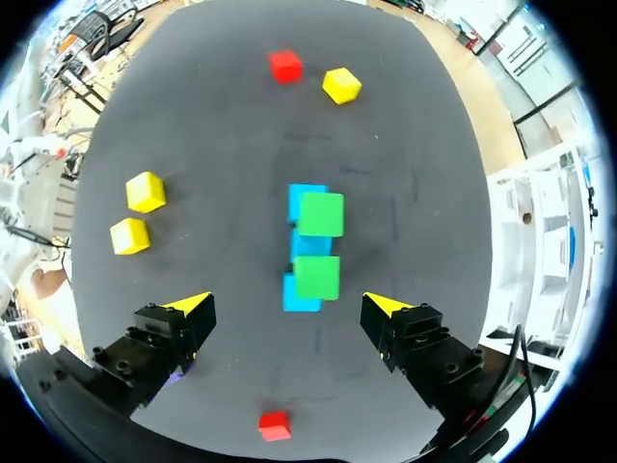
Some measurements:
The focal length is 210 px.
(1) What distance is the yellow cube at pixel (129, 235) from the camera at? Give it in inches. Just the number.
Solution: 6.0
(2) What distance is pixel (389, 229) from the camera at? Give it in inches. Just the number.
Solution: 8.0
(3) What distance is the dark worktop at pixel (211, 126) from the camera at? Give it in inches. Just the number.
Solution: 7.9
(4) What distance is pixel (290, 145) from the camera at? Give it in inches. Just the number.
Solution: 8.0
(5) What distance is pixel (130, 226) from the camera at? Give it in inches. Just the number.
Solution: 6.1
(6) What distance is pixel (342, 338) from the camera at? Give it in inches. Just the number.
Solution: 7.4
